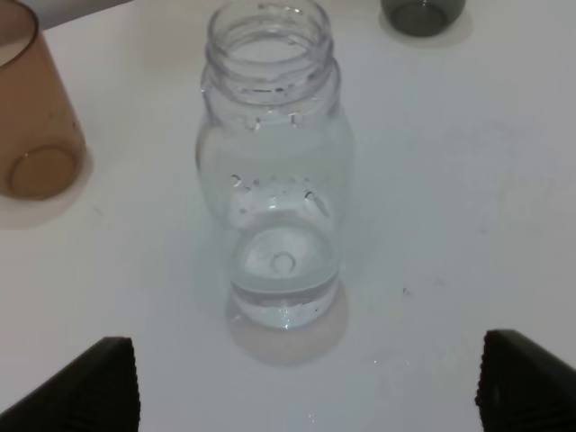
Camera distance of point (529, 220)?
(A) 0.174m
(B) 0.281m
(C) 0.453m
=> B
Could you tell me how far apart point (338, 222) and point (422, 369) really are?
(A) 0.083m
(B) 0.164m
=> A
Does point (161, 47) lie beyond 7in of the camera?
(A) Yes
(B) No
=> A
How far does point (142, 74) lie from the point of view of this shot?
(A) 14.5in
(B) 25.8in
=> A
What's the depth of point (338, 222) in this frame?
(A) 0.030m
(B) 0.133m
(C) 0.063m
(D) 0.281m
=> D
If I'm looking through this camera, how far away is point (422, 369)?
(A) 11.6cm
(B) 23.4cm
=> B
